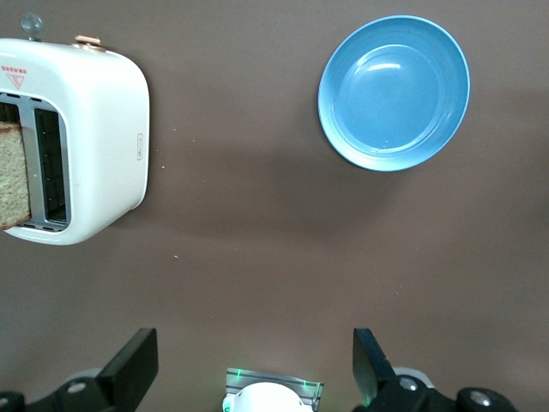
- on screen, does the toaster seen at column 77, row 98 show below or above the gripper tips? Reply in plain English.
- The toaster seen at column 77, row 98 appears above the gripper tips in the picture.
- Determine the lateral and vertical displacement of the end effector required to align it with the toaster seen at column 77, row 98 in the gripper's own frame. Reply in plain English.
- To line the gripper up with the toaster seen at column 77, row 98 in its own frame, it should move 19.2 cm to the left and 15.9 cm up.
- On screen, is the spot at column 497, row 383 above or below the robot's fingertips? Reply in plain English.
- The spot at column 497, row 383 appears below the robot's fingertips in the image.
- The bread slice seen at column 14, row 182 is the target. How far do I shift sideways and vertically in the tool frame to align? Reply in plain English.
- To line the gripper up with the bread slice seen at column 14, row 182 in its own frame, it should move 27.3 cm to the left and 7.4 cm up.
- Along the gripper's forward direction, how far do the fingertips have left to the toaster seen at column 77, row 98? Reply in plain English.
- Projected onto the approach axis, the distance from the fingertips to the toaster seen at column 77, row 98 comes to 18.3 cm.
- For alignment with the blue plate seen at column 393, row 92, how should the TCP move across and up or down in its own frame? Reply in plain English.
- The sideways and vertical offset from the gripper's axis to the blue plate seen at column 393, row 92 is 17.0 cm to the right and 19.8 cm up.
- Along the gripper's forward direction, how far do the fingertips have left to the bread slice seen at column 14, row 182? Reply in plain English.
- Projected onto the approach axis, the distance from the fingertips to the bread slice seen at column 14, row 182 comes to 19.6 cm.
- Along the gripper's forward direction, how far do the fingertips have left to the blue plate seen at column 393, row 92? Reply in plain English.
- Projected onto the approach axis, the distance from the fingertips to the blue plate seen at column 393, row 92 comes to 31.2 cm.
